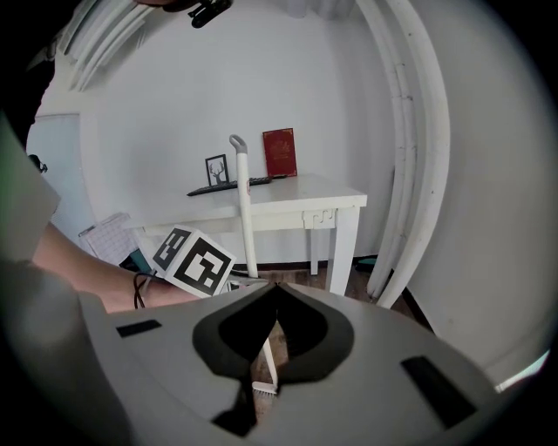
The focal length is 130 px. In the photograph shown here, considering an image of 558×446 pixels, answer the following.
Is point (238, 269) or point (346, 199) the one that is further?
point (238, 269)

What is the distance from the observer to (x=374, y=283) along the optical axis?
2.232 feet

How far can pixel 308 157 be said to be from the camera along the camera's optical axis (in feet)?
2.40

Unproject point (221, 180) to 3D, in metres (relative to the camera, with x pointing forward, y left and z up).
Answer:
(0.817, 0.377, 0.264)

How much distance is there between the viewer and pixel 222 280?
153 millimetres

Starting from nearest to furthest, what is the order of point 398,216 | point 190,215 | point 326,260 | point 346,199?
point 346,199
point 190,215
point 398,216
point 326,260

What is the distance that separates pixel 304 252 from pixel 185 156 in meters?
1.14

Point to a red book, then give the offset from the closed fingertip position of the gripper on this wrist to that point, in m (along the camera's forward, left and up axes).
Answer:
[280,152], offset (0.591, -0.016, 0.435)

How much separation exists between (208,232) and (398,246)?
2.580ft

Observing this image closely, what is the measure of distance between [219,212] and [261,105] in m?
0.75

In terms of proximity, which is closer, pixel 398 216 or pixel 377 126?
pixel 398 216

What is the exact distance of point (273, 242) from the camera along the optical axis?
38.36 inches

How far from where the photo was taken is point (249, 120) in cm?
67.2

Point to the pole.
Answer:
(245, 217)

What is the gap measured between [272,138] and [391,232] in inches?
31.43

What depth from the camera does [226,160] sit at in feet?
2.54

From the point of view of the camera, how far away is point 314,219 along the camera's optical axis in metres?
0.27

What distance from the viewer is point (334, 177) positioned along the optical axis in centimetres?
76.4

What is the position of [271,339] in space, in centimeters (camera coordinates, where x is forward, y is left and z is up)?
(58.6, 3.9, -66.2)
